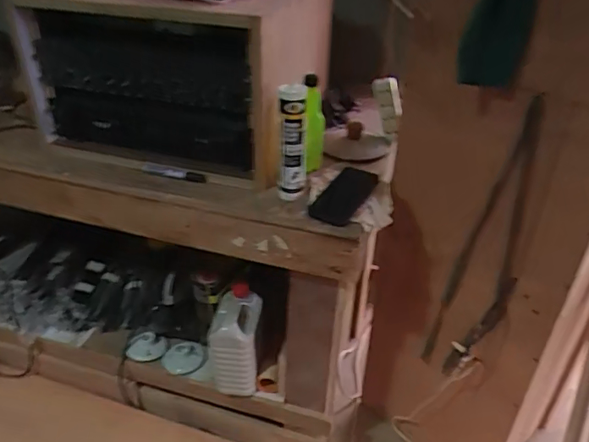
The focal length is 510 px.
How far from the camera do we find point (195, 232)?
1017 mm

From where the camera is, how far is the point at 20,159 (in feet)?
3.66

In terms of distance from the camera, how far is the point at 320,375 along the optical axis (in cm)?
120.8

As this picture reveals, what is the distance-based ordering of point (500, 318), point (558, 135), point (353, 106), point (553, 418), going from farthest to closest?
point (553, 418) → point (353, 106) → point (500, 318) → point (558, 135)

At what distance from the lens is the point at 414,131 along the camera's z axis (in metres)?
0.97

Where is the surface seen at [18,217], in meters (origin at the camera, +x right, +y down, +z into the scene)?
(-0.861, -0.011, 1.587)

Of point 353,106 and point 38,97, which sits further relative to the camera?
point 353,106

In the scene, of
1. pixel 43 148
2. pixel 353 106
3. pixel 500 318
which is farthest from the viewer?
pixel 353 106

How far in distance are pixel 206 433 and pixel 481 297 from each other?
2.678ft

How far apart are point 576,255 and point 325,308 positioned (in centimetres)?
50.1

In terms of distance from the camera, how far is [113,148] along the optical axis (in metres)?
1.10

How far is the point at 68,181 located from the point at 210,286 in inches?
16.44

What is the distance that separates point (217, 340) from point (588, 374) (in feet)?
2.83

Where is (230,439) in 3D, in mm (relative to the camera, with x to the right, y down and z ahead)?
(-173, 591, 1381)

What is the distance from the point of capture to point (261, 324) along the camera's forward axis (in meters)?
1.69

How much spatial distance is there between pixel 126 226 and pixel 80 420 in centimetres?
65.4

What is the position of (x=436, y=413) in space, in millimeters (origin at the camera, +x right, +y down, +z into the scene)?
(359, 488, 1292)

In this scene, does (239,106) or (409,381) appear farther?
(409,381)

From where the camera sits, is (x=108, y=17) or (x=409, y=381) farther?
(x=409, y=381)

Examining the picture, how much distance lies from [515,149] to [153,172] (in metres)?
0.68

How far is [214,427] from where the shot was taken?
1.39 metres

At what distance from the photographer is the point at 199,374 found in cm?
131.5

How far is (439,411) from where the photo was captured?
1.28 m
